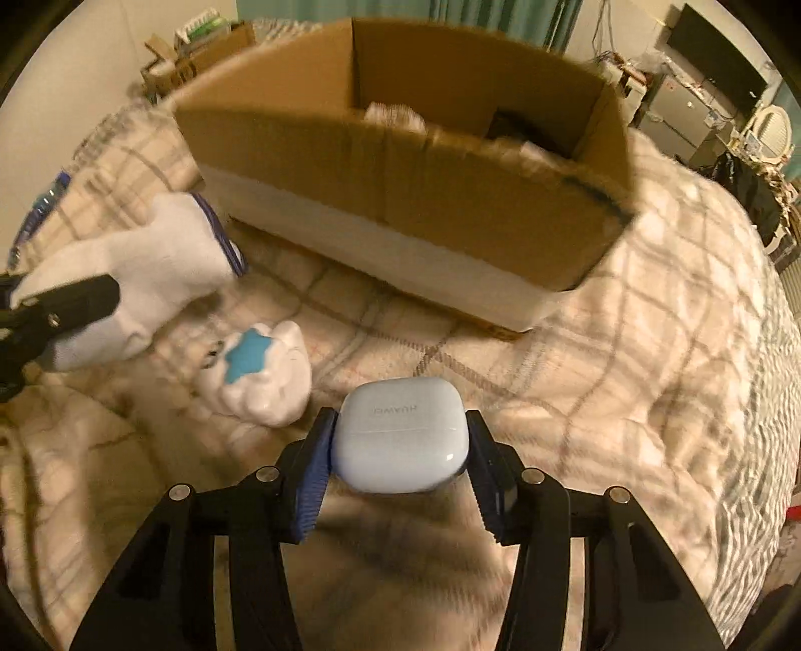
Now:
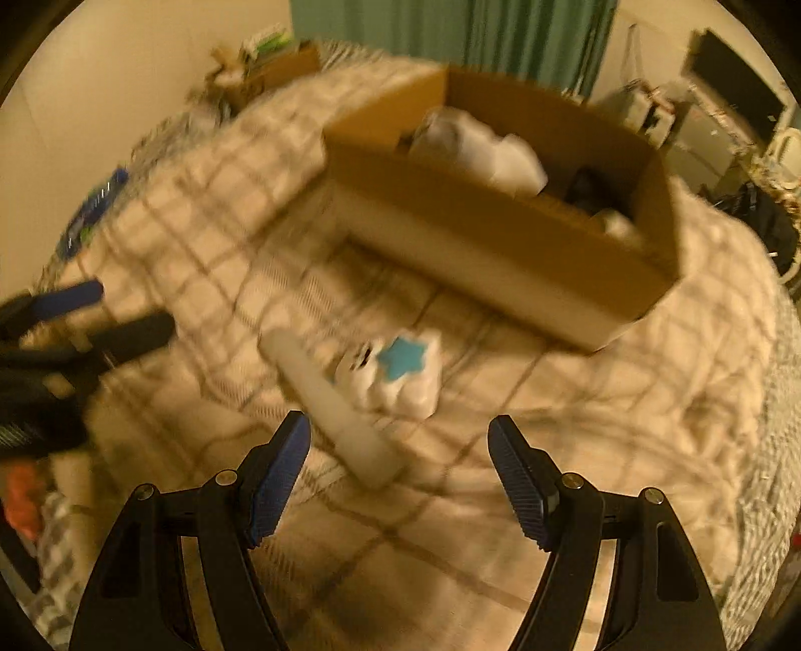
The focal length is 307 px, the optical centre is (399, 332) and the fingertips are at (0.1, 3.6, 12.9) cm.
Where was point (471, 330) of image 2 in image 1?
[354, 314]
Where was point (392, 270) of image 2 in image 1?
[277, 251]
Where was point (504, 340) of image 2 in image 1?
[397, 324]
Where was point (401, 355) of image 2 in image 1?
[244, 352]
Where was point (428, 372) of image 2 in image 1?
[274, 372]
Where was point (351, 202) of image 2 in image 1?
[214, 176]
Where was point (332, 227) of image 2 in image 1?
[220, 210]
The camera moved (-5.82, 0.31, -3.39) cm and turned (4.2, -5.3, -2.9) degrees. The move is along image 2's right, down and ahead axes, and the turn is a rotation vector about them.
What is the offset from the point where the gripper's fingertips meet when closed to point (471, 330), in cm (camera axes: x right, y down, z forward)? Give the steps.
Match in image 1: (354, 314)
Lens distortion: small
Without the rotation = (354, 314) rotated by (-4.2, 5.3, 2.9) degrees = (383, 335)
Shift in x = 383 - 471 = -88 px
Pixels from centre = 383 - 399 = -16 px
Depth = (focal length · move right - pixels from centre · move ahead) / shift = (307 · (-5.82) - (-16) · (-3.39)) / (-88) = (-1786.74 - 54.24) / (-88) = -1840.98 / (-88) = 20.9 cm
Right of the camera = (x - centre x) · depth / focal length = (471 - 399) · 20.9 / 307 = 4.9 cm
Down from the camera = (y - centre y) · depth / focal length = (330 - 332) · 20.9 / 307 = -0.1 cm
Offset = (right, down, depth) - fingertips = (4.9, -0.1, 20.9) - (0.1, 3.6, 12.9) = (4.8, -3.7, 8.0) cm
Is that point where the fingertips would close? no
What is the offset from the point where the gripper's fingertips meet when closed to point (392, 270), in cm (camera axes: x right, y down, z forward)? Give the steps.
Match in image 1: (277, 251)
Lens distortion: too large to triangulate
Depth by eye ≈ 23.5 cm
Right of the camera = (x - centre x) · depth / focal length = (392 - 399) · 23.5 / 307 = -0.5 cm
Down from the camera = (y - centre y) · depth / focal length = (270 - 332) · 23.5 / 307 = -4.7 cm
Offset = (right, down, depth) - fingertips = (-0.5, -4.7, 23.5) - (0.1, 3.6, 12.9) = (-0.6, -8.3, 10.6) cm
Is that point where the fingertips would close? no
